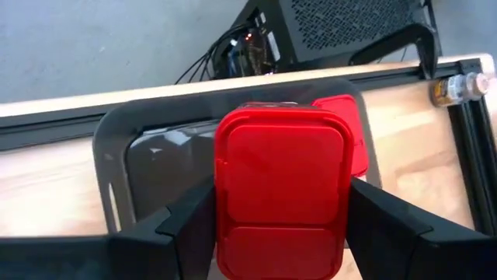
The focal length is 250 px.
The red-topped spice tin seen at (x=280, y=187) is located 2.7 cm from the end effector's fingertips.
